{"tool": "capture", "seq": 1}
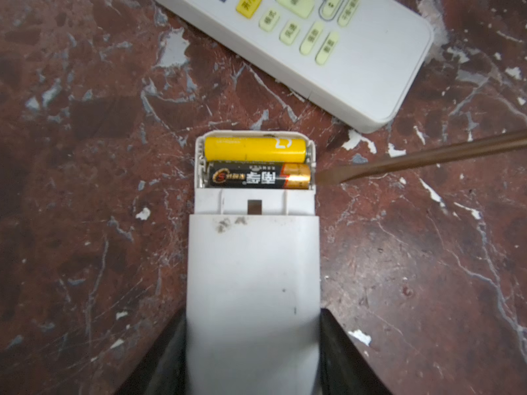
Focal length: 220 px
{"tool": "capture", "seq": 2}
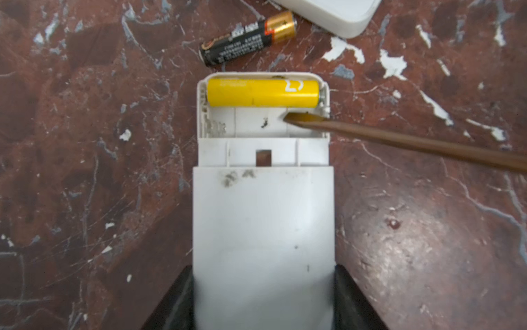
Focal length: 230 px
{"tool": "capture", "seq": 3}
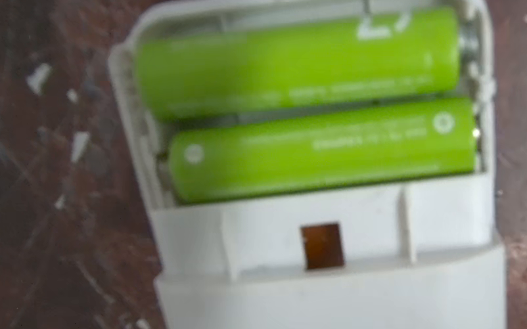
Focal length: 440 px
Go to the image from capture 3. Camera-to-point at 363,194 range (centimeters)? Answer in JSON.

{"value_cm": 5.9}

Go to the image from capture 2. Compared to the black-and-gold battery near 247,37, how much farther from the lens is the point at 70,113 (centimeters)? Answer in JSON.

{"value_cm": 2.7}

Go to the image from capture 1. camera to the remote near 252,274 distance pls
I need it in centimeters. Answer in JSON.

{"value_cm": 8.4}

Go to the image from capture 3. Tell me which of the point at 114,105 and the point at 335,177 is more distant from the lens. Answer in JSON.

{"value": "point at 114,105"}

